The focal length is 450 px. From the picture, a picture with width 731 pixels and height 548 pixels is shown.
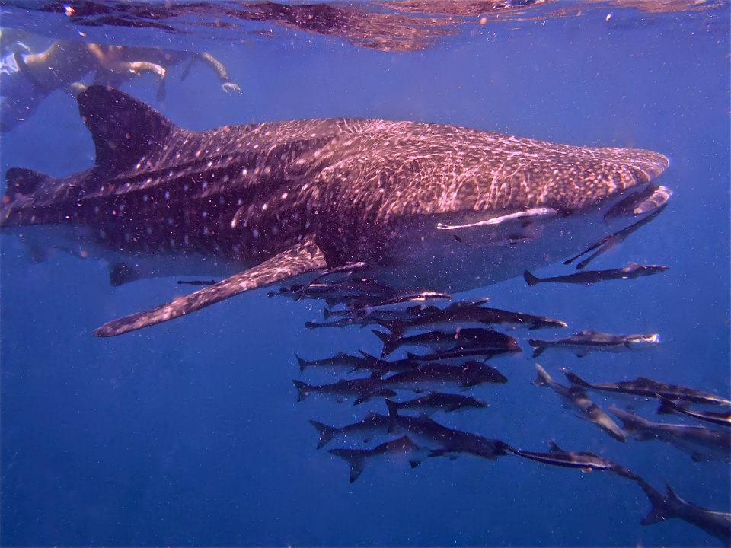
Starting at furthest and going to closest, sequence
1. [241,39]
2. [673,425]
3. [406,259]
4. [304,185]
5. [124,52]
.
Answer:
[241,39]
[124,52]
[673,425]
[304,185]
[406,259]

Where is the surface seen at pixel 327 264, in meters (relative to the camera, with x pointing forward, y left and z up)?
(4.45, 0.38, 0.09)

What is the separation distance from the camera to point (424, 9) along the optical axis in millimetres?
15758

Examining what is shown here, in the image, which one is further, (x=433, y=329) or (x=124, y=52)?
(x=124, y=52)

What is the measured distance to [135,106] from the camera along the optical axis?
267 inches

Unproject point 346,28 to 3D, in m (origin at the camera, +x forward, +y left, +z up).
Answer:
(17.64, 0.77, 9.71)

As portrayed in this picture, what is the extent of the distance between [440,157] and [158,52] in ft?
58.9

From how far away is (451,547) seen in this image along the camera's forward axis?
1909cm

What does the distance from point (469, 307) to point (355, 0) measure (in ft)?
42.3

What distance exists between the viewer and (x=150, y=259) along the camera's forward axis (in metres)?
6.55

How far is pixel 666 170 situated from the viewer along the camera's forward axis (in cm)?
390

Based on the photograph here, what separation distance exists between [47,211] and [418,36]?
1788 centimetres

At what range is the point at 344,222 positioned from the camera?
4555mm

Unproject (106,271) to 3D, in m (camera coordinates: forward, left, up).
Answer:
(29.22, 16.97, 0.17)

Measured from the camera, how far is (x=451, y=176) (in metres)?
4.16

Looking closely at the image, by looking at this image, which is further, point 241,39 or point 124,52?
point 241,39

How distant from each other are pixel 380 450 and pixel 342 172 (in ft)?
15.3

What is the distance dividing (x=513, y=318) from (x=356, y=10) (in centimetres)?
1401

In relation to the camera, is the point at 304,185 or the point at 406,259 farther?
the point at 304,185

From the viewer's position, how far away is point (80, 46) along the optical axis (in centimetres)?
1530

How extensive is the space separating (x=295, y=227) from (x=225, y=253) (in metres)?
1.25

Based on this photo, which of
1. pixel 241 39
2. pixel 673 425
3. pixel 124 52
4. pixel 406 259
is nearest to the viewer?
pixel 406 259

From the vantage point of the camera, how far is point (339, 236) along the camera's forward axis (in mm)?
4590
